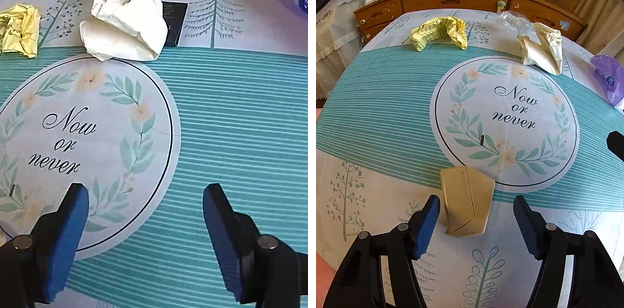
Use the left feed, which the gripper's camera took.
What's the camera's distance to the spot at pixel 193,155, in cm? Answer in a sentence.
Along the camera's viewing axis, the spot at pixel 193,155 is 20.2cm out.
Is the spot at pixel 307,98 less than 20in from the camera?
yes
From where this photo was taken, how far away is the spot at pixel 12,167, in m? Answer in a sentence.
The depth of the spot at pixel 12,167 is 0.231m.
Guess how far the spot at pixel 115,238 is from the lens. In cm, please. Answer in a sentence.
The spot at pixel 115,238 has a depth from the camera of 18.8cm.
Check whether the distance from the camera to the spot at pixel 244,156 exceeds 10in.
no
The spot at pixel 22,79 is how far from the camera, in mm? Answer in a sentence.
The distance from the camera to the spot at pixel 22,79 is 279mm.
